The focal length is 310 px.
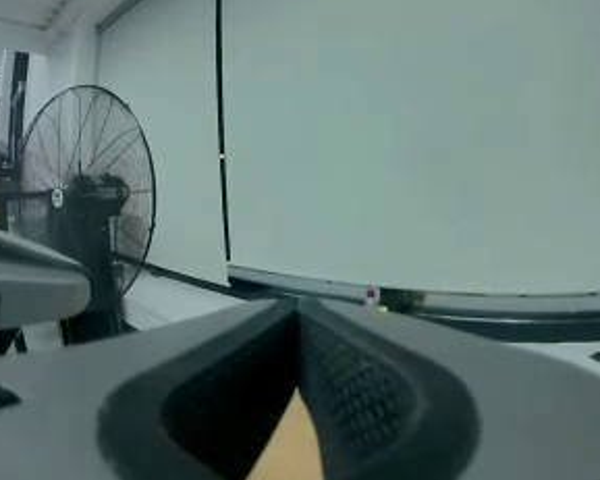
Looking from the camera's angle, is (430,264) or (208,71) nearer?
(430,264)

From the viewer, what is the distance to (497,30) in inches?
32.38

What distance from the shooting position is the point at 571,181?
2.764ft

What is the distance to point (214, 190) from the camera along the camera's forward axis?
1.68m

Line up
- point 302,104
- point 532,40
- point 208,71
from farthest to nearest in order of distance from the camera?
point 208,71
point 302,104
point 532,40

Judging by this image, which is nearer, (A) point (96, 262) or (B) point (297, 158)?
(A) point (96, 262)

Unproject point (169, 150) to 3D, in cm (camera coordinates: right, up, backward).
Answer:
(-84.2, 53.9, -186.2)

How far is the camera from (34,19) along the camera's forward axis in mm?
2274

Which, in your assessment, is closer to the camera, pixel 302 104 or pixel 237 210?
pixel 302 104

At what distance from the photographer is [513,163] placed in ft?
3.04

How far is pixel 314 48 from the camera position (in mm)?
1198

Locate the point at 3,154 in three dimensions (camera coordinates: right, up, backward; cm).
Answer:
(-517.7, 111.7, -412.6)

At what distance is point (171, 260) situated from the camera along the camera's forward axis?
80.18 inches

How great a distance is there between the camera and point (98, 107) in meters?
0.97

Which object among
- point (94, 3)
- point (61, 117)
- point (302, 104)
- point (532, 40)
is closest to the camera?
point (532, 40)

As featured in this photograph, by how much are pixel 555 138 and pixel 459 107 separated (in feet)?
1.13

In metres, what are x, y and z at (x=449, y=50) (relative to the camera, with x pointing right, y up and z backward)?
(0.553, 0.649, -0.929)

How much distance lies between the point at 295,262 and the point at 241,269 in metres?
0.35

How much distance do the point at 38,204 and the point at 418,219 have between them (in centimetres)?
142.2

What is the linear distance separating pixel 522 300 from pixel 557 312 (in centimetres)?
16.4

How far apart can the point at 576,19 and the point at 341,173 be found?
105.1cm

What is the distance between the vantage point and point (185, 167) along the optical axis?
1.79 meters

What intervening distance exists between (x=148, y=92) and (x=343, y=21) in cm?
151.9
